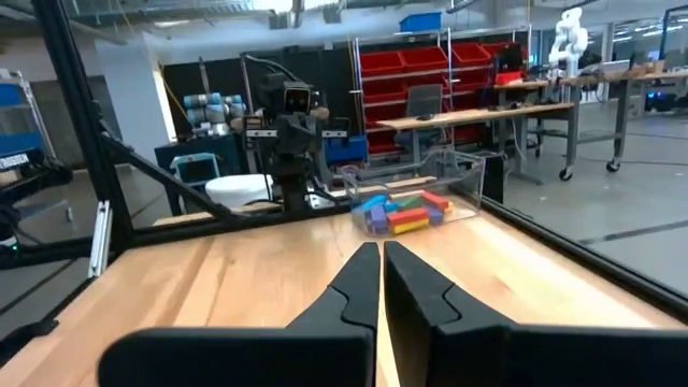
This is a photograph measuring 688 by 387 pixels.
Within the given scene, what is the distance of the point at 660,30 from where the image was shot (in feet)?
13.661

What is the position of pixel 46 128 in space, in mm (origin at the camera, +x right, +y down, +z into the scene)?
(-3739, -838, 4307)

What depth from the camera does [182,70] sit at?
12.883 feet

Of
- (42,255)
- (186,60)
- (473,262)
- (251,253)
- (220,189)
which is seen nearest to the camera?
(473,262)

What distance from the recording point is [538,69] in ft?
12.058

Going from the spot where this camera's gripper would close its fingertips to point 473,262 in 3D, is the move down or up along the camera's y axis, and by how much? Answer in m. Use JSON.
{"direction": "down", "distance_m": 0.079}

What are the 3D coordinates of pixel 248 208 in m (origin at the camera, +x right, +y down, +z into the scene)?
(-0.238, 0.030, 0.847)

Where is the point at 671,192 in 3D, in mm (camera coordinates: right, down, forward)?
(2550, -22, 2728)

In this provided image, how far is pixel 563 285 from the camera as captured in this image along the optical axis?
1.402ft

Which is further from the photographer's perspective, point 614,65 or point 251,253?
point 614,65

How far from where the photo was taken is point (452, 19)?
178.75 inches

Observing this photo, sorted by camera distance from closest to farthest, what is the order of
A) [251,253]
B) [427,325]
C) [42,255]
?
[427,325], [251,253], [42,255]

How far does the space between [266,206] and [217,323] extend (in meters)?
0.419

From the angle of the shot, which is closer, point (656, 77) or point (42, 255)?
point (42, 255)

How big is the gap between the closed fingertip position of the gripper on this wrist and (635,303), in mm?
421

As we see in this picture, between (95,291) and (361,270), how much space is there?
2.089 feet

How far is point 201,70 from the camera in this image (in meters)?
3.912

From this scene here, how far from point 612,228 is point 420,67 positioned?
2.560 meters

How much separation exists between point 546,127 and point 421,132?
62.66 inches

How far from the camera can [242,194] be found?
2.100 meters

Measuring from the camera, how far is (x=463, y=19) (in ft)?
14.868

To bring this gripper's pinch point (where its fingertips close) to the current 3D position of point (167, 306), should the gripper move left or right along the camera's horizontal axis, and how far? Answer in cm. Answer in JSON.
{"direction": "left", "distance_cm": 26.3}

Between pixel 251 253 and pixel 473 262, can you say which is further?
pixel 251 253

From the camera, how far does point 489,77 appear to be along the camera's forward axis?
397.8 centimetres

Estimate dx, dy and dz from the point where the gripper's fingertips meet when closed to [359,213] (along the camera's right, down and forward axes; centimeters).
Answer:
(1.3, 1.5, 56.4)

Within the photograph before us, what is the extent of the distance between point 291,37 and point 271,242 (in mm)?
4440

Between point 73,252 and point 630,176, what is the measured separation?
4053 mm
